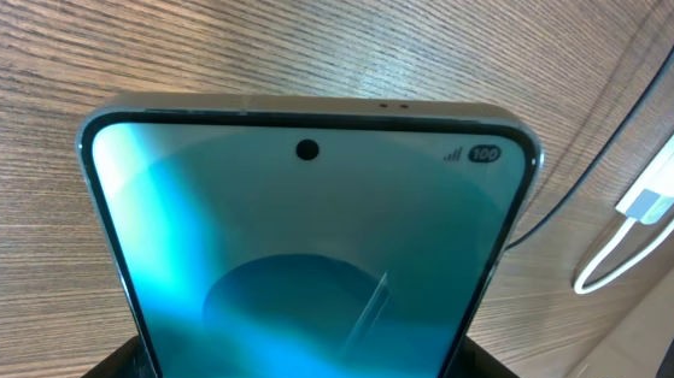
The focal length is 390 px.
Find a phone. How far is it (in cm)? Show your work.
Pixel: (310, 214)
Endpoints: (116, 263), (496, 263)
Apparent size = 496 − 116 = 380 px
True size ≈ 6.9 cm
Depth = focal length × true size / apparent size = 390 × 6.9 / 380 = 7.1 cm
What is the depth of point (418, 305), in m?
0.076
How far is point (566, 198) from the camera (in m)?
0.309
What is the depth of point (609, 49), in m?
0.235
